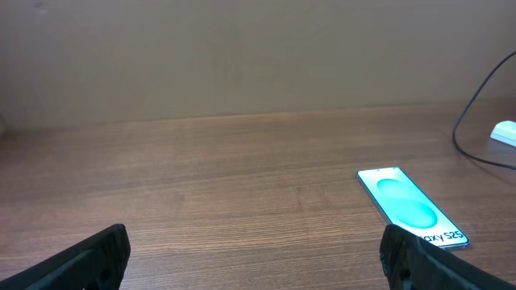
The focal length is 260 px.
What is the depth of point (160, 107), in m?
0.600
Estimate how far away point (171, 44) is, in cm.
53.4
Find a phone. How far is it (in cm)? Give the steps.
Location: (409, 210)
Edges: (369, 170), (445, 247)
Apparent size = √((445 - 369)² + (247 - 170)²) = 108 px
Real size ≈ 14.0 cm
Depth = focal length · real size / apparent size = 260 · 14.0 / 108 = 33.7 cm
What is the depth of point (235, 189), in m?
0.385
